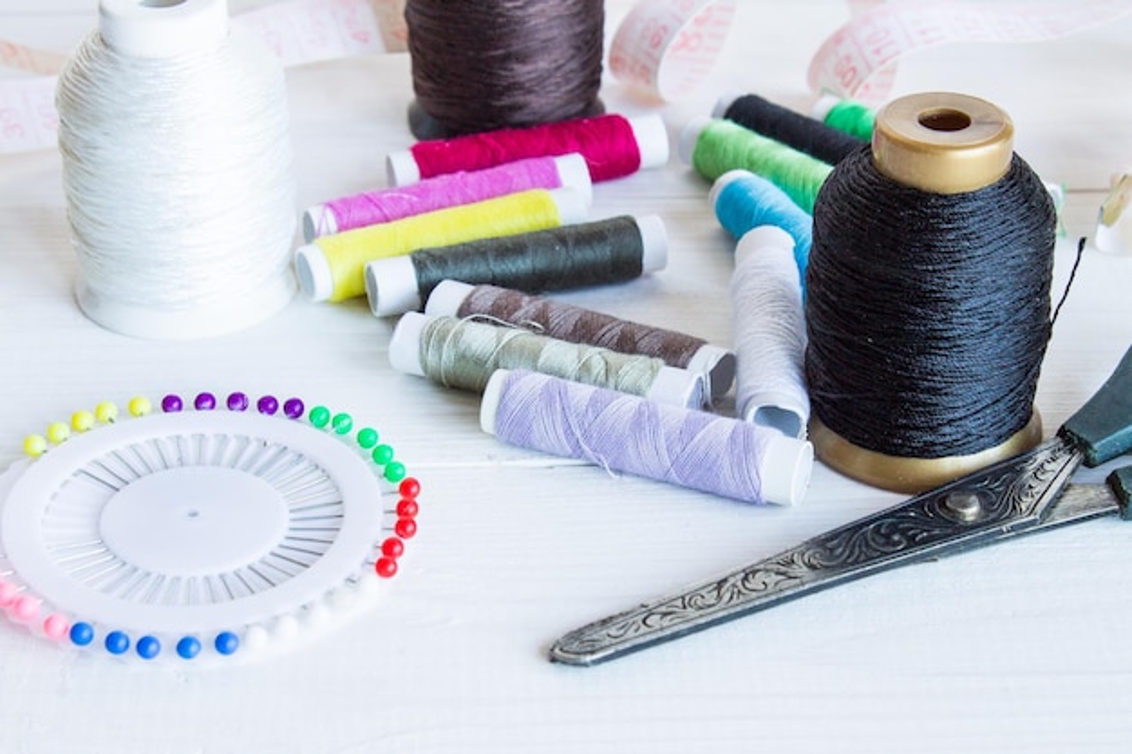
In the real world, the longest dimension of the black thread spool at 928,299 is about 3 inches.
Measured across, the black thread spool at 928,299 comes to 2 inches.
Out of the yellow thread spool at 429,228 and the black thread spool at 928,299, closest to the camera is the black thread spool.
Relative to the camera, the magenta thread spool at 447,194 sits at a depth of 23 inches.
